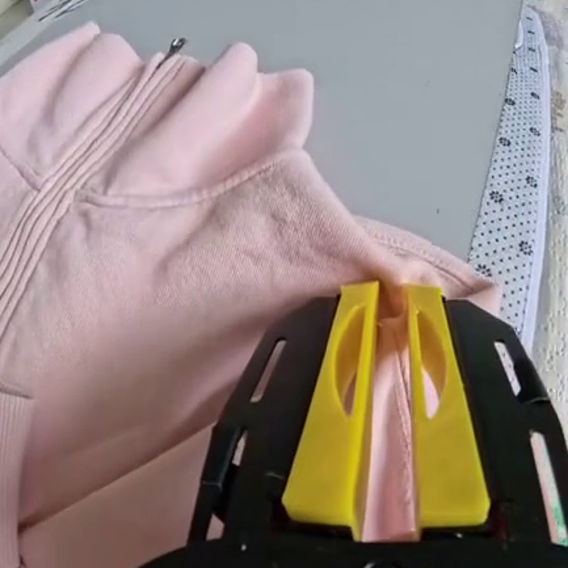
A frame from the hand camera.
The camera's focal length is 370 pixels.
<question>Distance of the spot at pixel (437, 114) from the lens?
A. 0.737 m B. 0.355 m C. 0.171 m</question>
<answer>B. 0.355 m</answer>
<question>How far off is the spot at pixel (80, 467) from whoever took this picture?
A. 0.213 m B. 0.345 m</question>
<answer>A. 0.213 m</answer>
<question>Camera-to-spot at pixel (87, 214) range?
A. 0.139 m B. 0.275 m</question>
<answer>B. 0.275 m</answer>
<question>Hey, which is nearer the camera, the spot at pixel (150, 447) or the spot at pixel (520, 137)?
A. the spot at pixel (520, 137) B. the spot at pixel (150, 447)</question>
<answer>B. the spot at pixel (150, 447)</answer>
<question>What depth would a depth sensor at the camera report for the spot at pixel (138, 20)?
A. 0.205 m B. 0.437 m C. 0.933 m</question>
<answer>B. 0.437 m</answer>
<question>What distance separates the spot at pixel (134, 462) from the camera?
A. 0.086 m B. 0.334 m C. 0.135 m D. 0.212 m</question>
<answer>D. 0.212 m</answer>
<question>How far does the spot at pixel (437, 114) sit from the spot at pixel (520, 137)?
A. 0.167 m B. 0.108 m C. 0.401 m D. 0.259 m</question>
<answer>B. 0.108 m</answer>
